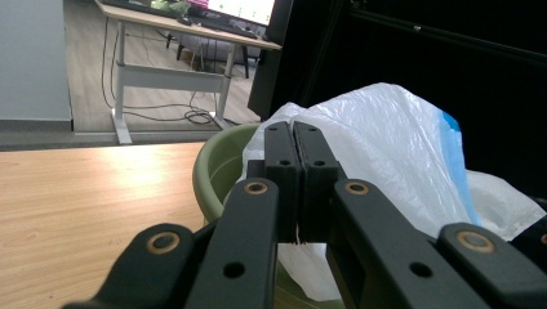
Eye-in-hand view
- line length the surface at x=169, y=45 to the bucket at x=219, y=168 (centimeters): 440.6
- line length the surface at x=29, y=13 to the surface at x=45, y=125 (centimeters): 55.4
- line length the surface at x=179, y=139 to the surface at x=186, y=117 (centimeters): 36.8
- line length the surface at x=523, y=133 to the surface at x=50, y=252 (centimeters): 128.3
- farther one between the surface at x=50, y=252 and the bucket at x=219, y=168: surface at x=50, y=252
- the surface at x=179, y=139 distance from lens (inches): 73.1
